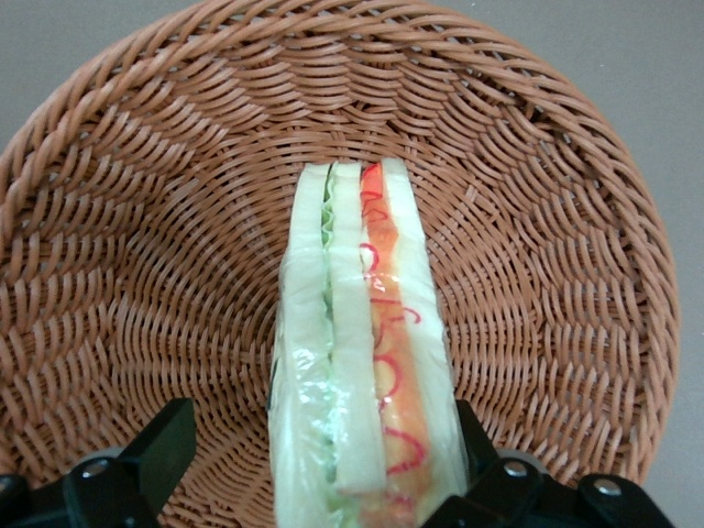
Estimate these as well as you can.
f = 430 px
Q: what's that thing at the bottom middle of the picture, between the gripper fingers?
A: it's a sandwich in clear plastic wrap.
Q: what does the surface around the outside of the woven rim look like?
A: it's a plain, smooth grey surface.
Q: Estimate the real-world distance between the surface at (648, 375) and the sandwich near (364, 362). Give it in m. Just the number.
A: 0.135
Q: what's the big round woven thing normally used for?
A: holding or carrying things
